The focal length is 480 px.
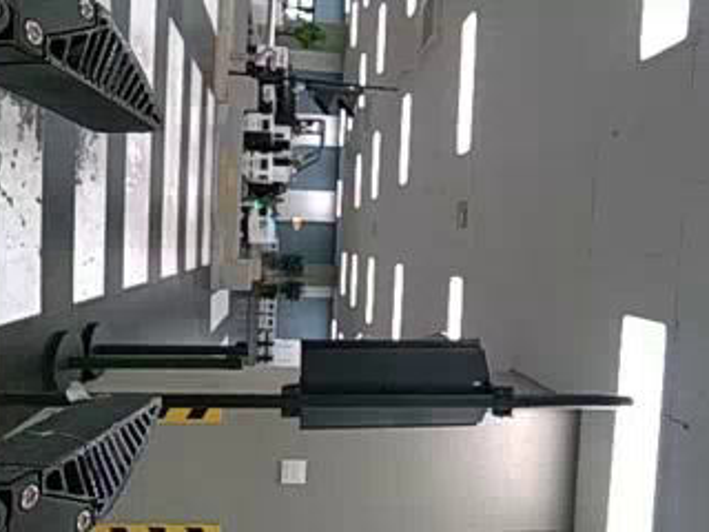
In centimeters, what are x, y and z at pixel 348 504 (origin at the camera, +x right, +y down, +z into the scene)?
(-2.9, 119.6, 240.0)

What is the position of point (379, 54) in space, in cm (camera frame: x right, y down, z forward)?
(43.3, -363.3, 819.5)

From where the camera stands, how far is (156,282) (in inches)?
147.27

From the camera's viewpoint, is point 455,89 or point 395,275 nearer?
point 455,89

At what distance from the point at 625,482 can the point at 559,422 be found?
1.360 ft

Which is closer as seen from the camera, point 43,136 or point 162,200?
point 43,136

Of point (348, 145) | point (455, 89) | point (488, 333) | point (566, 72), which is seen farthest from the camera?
point (348, 145)

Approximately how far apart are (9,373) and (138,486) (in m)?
0.847

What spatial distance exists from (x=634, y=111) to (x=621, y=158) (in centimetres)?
21.1

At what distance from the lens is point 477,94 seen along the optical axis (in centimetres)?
402.0

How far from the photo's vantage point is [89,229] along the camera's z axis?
2506 millimetres

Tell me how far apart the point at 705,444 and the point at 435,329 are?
10.374 feet

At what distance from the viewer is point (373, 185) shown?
858.6 cm

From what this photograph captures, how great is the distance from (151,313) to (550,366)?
2859 millimetres

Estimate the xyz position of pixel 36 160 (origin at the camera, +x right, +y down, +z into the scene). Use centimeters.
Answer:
(-135.8, -45.1, 197.9)

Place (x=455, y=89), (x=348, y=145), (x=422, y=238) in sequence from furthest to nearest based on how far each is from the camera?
1. (x=348, y=145)
2. (x=422, y=238)
3. (x=455, y=89)

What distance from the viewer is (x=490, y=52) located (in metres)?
3.782

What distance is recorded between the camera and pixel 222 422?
2.328 meters

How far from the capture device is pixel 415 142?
5.899 metres

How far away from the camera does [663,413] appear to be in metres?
1.986

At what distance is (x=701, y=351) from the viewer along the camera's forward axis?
5.986 feet

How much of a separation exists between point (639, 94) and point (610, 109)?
20.0 centimetres

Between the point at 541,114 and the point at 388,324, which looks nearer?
the point at 541,114
